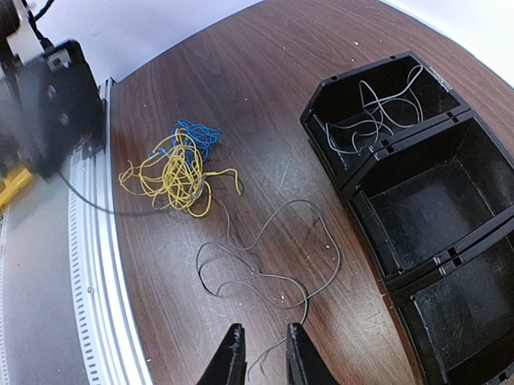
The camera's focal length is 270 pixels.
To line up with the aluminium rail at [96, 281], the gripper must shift left.
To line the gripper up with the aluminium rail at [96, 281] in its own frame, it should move 26.3 centimeters to the left and 19.0 centimeters down.
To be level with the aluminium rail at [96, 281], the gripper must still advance 21.2 centimeters.
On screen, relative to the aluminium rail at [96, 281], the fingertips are lower.
